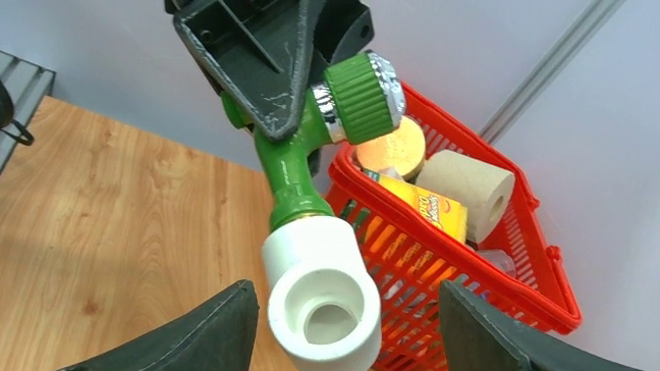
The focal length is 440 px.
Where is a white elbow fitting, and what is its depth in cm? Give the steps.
Location: (325, 298)
Edges: (268, 304), (378, 295)
Apparent size = √((378 − 268)² + (304 − 295)²) = 110 px
Real size ≈ 3.4 cm
Depth = focal length × real size / apparent size = 440 × 3.4 / 110 = 13.6 cm
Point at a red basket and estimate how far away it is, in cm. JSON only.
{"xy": [535, 298], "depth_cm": 44.2}
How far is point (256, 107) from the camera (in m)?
0.190
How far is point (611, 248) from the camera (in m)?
0.646
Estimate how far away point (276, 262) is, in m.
0.153
